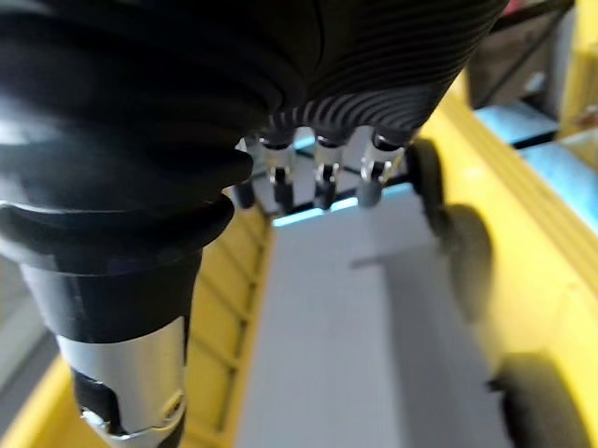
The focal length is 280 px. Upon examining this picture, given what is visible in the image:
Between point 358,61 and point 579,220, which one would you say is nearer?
point 358,61

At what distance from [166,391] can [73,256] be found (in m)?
0.058

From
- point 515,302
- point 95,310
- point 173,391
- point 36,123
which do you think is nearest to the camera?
point 36,123

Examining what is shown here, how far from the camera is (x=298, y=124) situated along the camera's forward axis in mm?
93

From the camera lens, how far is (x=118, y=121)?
43 mm

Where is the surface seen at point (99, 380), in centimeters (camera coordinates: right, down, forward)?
(-5.0, 3.7, 7.3)

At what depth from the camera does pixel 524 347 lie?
0.238 m

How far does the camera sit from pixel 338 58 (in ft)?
0.199

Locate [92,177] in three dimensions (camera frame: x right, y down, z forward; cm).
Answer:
(-3.2, -0.9, 4.5)

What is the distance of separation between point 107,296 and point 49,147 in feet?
0.106

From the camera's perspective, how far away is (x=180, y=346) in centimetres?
8.5

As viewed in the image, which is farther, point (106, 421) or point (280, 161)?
point (280, 161)

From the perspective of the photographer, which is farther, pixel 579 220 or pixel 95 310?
pixel 579 220

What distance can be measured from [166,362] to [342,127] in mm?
91

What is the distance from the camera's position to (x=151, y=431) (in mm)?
88

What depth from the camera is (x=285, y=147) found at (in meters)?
0.138

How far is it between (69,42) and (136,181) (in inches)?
0.77

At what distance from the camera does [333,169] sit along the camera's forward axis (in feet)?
0.590

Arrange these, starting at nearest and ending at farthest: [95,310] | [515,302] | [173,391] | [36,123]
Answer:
[36,123], [95,310], [173,391], [515,302]

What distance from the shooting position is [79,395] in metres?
0.078

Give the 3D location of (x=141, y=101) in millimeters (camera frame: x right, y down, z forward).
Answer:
(-23, -20, 43)
